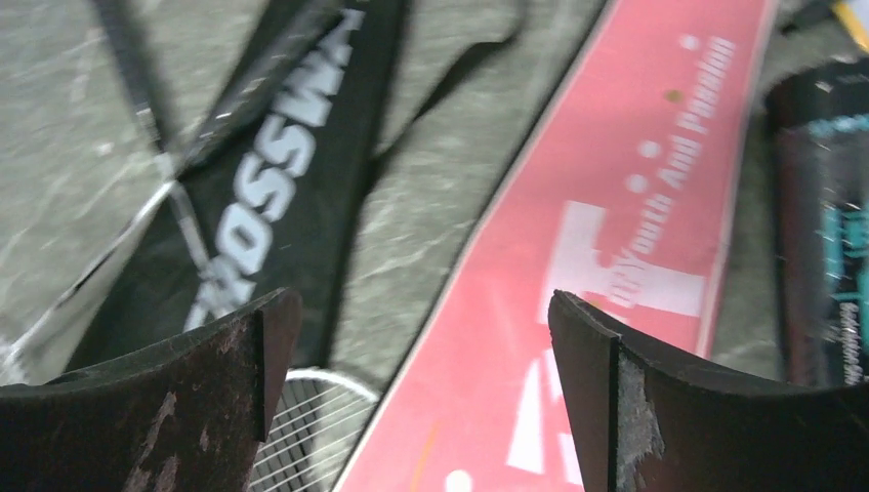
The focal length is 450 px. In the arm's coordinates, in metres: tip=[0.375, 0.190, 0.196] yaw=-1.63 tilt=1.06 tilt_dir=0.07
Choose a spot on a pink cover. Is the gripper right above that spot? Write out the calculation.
Pink cover: at (605, 226)
Going straight down, the gripper lands at: (485, 311)
Offset right in the image ≈ 0.079 m
Offset up in the image ≈ 0.056 m
Image right, in the arm's axes = (cos(yaw), sin(yaw)) = (cos(-1.63), sin(-1.63)) = (-0.059, -0.998)
Image up, in the arm's axes = (-sin(yaw), cos(yaw)) = (0.998, -0.059)
Move = offset right × image right + offset up × image up = 0.079 × (-0.059, -0.998) + 0.056 × (0.998, -0.059) = (0.051, -0.082) m
Goal = tip + move = (0.375, 0.190) + (0.051, -0.082) = (0.426, 0.108) m
Length of the move = √(0.051² + (-0.082)²) = 0.097 m
Lined up (within 0.02 m)? 0.097 ≥ 0.02, so no
